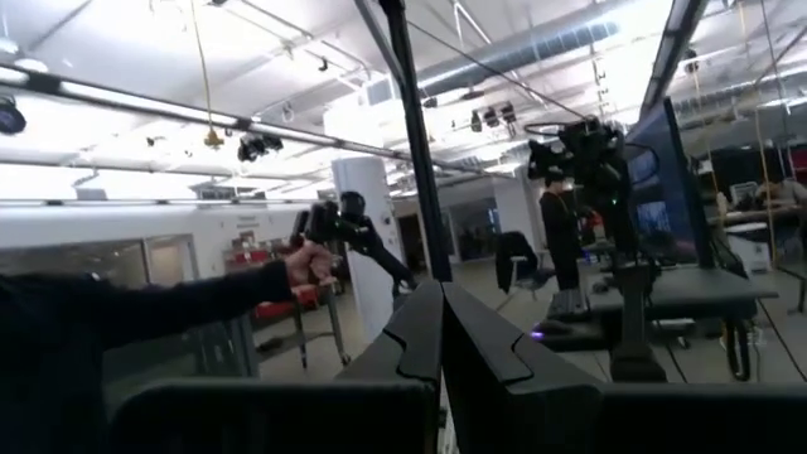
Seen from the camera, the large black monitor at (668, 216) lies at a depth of 116.4cm.
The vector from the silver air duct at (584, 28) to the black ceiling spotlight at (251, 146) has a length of 353.2cm.
